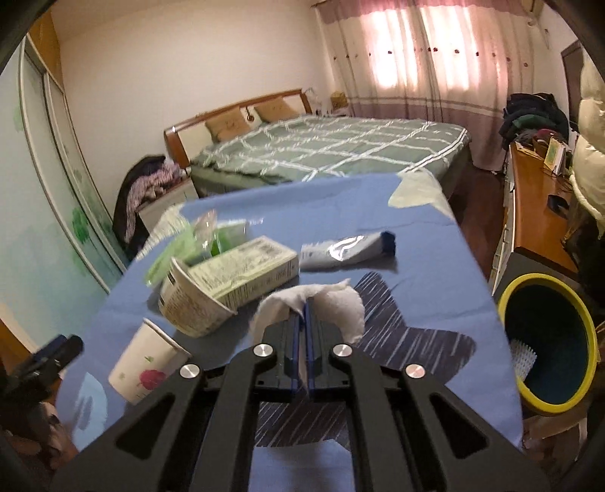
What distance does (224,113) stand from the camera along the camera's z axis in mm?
2136

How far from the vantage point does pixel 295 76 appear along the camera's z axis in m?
2.595

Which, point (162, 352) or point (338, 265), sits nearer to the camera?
point (162, 352)

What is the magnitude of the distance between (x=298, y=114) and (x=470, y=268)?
115.56 inches

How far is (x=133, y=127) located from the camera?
5.404 feet

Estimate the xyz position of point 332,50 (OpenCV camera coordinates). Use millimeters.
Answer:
(503, -2996, 2558)

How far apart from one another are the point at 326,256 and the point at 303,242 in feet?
0.210

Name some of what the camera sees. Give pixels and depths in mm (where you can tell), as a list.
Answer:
- yellow-rimmed bin [545,340]
- blue tablecloth [416,242]: 288 mm
- carton [246,274]: 245 mm
- yogurt tub [188,302]: 198 mm
- squeezed tube [348,248]: 283 mm

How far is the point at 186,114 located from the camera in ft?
6.460

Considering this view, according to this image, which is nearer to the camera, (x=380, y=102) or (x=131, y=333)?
(x=131, y=333)

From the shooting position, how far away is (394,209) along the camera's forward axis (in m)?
0.351

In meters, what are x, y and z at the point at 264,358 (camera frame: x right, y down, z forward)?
(-0.012, 0.038, 0.074)

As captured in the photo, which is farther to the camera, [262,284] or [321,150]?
[321,150]

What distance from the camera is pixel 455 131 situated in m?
1.415

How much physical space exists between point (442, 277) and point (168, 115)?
2.637 m

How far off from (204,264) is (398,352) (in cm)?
22.4

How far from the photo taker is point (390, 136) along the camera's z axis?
143.6 cm

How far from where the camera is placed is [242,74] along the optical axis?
7.106ft
